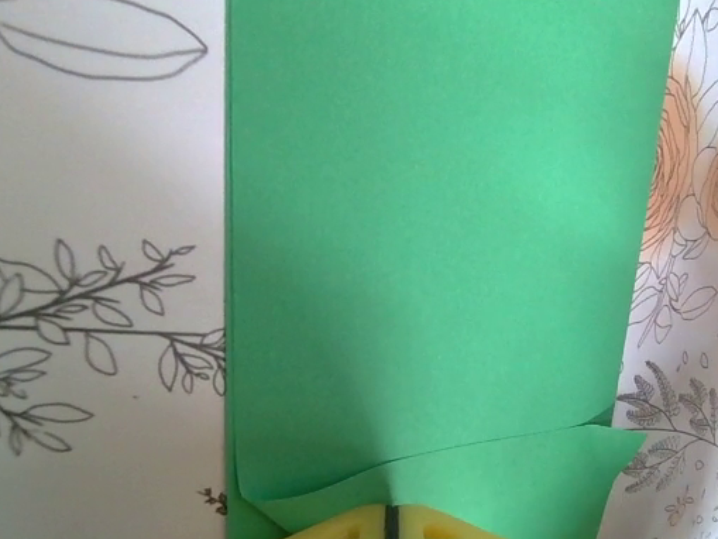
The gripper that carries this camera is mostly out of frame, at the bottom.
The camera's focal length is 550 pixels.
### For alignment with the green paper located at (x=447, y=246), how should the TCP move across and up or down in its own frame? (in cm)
right: 0.9 cm / up: 4.4 cm

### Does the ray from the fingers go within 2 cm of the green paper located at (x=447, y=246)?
no

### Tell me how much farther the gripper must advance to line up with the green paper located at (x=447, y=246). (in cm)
approx. 1.9 cm

